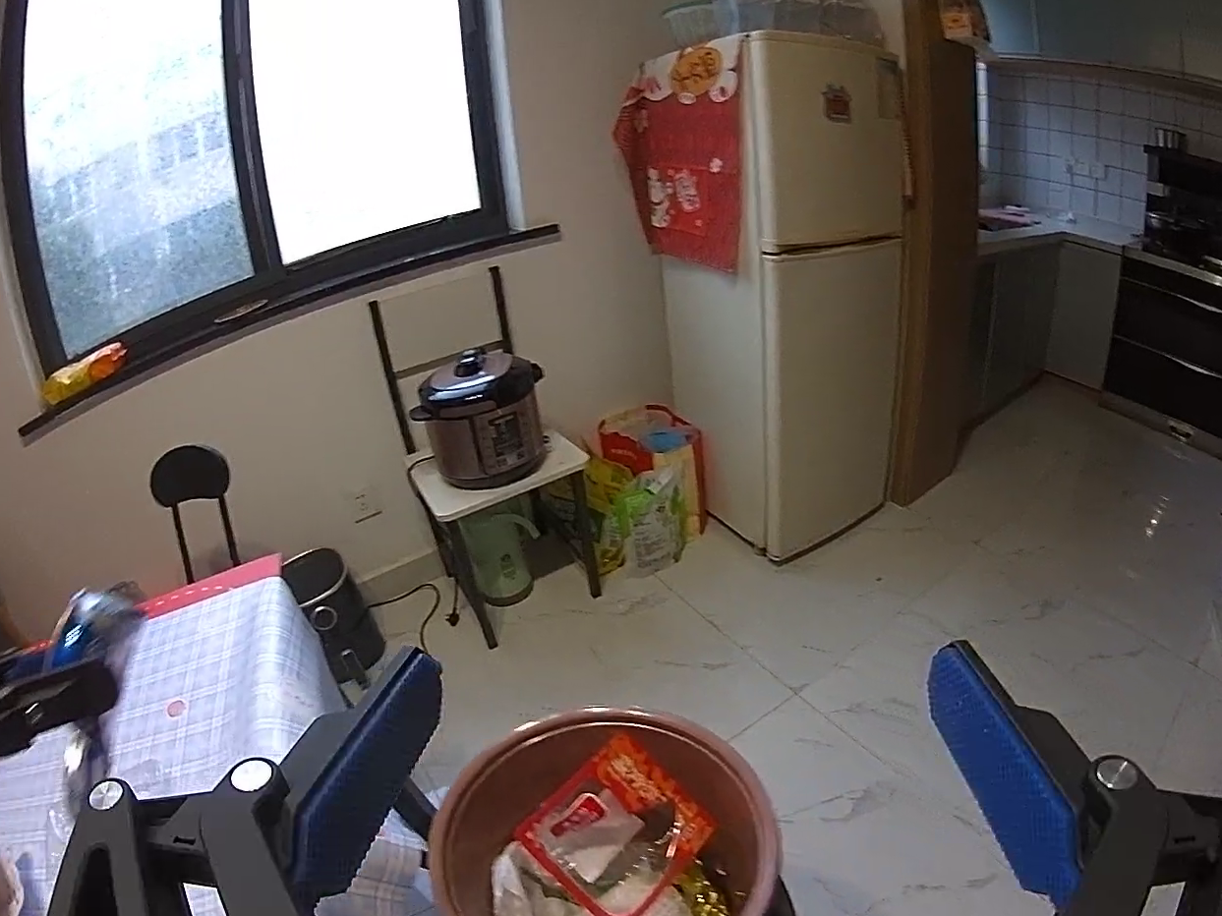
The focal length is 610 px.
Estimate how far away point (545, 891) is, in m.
0.384
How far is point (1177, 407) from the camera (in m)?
2.003
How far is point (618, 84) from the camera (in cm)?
140.8
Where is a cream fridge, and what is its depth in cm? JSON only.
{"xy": [792, 314], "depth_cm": 130.4}
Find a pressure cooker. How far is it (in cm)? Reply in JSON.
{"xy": [483, 422], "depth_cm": 121.1}
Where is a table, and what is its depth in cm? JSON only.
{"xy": [222, 658], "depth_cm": 48.1}
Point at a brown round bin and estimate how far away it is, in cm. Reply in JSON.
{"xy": [753, 795], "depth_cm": 39.3}
